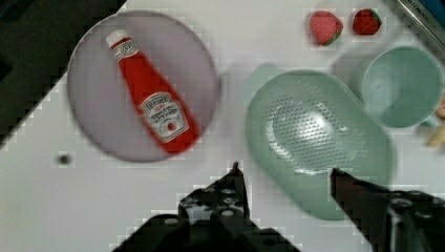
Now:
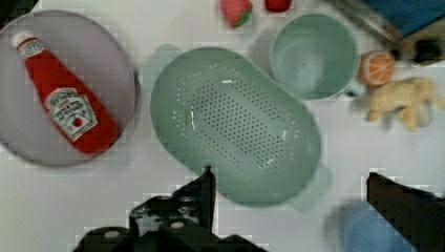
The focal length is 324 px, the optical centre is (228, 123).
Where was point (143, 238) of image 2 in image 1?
on the gripper
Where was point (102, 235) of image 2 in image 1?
on the gripper
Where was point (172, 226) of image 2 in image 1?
on the gripper
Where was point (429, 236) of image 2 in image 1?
on the gripper
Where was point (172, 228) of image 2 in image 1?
on the gripper
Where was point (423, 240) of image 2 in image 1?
on the gripper
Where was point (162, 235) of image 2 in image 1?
on the gripper
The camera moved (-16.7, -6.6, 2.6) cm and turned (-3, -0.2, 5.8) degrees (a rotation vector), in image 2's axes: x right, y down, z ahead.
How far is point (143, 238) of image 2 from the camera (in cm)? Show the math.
In image 1: it moves with the camera, so can't triangulate
Estimated depth ≈ 10.1 cm
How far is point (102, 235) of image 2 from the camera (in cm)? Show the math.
In image 1: it moves with the camera, so can't triangulate
Estimated depth ≈ 9.6 cm
